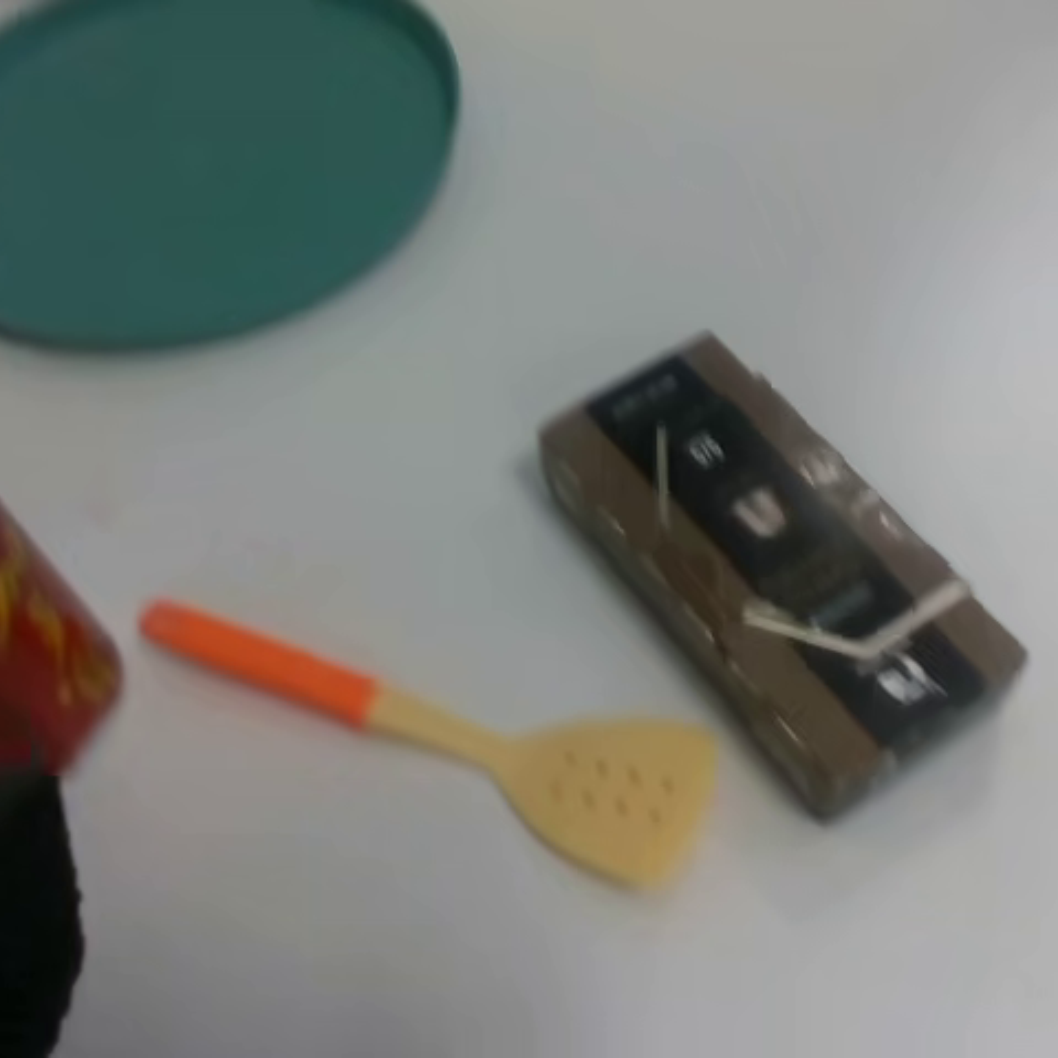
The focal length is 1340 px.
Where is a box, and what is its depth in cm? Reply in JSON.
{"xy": [781, 565], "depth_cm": 38.0}
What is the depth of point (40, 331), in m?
0.483
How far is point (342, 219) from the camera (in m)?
0.517
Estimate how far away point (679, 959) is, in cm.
36.1
